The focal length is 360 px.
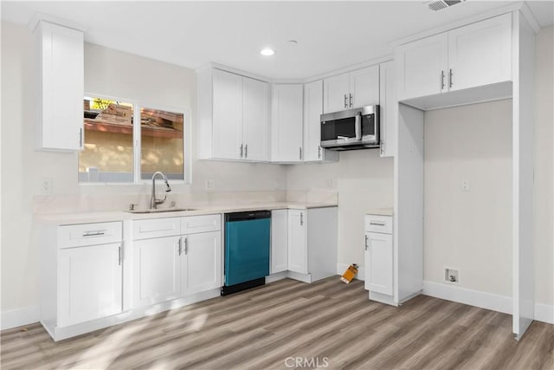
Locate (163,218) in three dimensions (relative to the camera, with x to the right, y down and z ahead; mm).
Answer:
(-1050, 311, 3285)

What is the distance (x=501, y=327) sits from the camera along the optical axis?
296cm

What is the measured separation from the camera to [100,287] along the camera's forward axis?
290 cm

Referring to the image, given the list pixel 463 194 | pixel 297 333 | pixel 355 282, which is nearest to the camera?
pixel 297 333

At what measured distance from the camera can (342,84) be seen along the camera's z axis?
14.1ft

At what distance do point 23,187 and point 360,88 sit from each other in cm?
348

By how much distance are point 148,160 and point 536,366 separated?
148 inches

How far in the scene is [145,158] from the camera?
152 inches

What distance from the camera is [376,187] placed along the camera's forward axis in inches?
169

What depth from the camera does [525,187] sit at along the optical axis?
2885 mm

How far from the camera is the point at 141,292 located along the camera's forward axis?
10.3ft

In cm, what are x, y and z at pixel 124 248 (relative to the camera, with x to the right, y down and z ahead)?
(-131, 54, 305)

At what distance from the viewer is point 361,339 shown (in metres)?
2.76

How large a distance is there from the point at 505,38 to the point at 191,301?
3.58 meters

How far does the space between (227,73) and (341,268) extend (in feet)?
9.26

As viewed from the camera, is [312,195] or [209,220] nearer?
[209,220]

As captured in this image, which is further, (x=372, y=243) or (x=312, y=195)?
(x=312, y=195)

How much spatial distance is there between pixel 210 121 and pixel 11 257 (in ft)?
7.46

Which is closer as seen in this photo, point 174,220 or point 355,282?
point 174,220

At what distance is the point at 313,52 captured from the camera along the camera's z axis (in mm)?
3732

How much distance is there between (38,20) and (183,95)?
1.53m

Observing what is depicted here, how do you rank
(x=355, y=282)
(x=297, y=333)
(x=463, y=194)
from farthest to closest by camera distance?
(x=355, y=282), (x=463, y=194), (x=297, y=333)

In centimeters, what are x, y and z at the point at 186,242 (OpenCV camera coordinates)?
(-88, 55, 346)
